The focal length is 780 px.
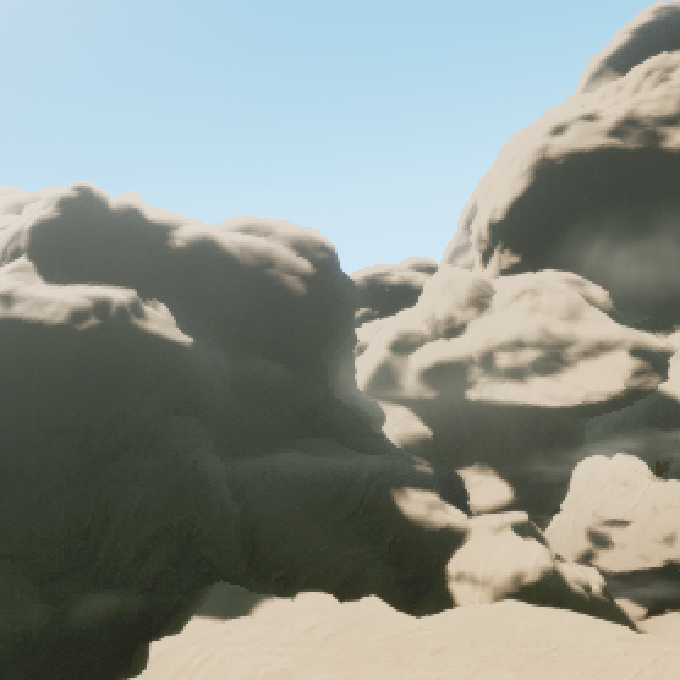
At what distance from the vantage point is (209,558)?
4515 cm

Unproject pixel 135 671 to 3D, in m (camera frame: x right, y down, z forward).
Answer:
(-9.22, 14.42, 37.22)

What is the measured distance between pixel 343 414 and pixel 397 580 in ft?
64.7

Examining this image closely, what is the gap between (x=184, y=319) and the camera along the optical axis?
196 ft

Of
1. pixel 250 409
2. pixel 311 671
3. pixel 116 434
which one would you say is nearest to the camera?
pixel 311 671

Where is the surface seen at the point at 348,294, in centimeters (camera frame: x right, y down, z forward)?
(59, -450, 7427)

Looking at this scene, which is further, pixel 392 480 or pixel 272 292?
pixel 272 292

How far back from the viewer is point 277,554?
47.8 m

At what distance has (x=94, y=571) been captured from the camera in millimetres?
42814

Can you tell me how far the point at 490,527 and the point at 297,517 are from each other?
11.8 meters

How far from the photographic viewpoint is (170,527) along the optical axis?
145 feet

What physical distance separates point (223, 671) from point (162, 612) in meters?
13.1

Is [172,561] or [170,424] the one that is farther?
[170,424]

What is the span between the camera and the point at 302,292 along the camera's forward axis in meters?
69.4

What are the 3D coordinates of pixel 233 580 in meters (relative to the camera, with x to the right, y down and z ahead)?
(-6.00, 12.87, 45.30)

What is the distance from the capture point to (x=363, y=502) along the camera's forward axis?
5341 cm

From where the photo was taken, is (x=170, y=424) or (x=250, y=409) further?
(x=250, y=409)

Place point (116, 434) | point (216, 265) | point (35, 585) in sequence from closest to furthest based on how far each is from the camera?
point (35, 585)
point (116, 434)
point (216, 265)

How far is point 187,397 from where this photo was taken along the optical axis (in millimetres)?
53916

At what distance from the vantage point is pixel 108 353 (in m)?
48.3

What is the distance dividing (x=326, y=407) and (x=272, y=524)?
18.5 metres

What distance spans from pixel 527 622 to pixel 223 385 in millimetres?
27762

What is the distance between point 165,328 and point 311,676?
28.9 metres
